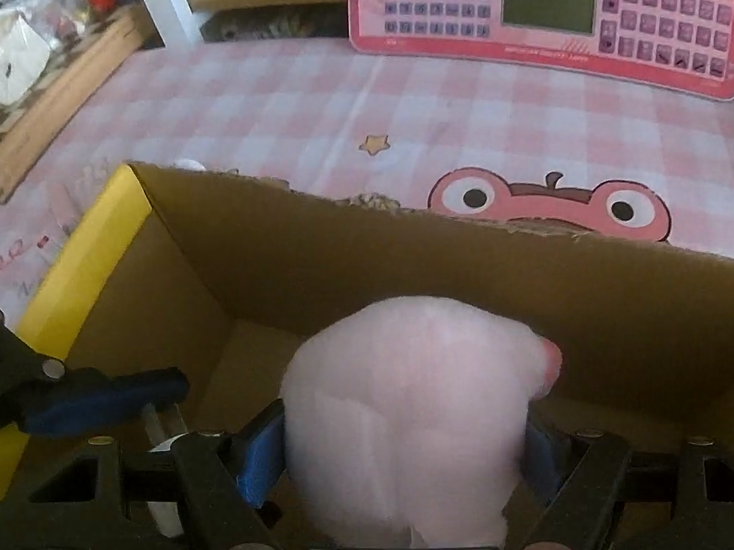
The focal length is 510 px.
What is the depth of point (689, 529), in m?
0.06
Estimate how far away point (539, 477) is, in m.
0.10
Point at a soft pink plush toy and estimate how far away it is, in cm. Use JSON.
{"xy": [406, 405], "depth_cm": 10.3}
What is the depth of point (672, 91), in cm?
32.0
